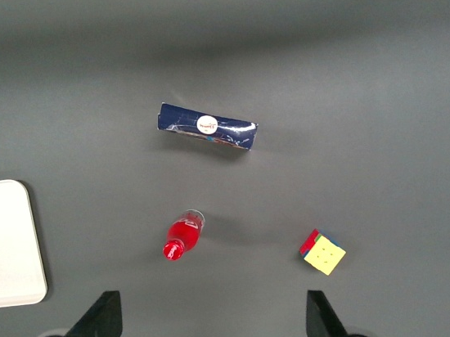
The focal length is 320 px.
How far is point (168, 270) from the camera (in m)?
0.66
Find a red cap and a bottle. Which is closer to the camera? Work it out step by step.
Red cap: pixel (174, 249), depth ~ 45.9 cm
Bottle: pixel (183, 233), depth ~ 50.5 cm
Comparison: 45.9 < 50.5
Closer to the camera: red cap
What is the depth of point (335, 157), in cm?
61.8
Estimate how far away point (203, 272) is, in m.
0.66
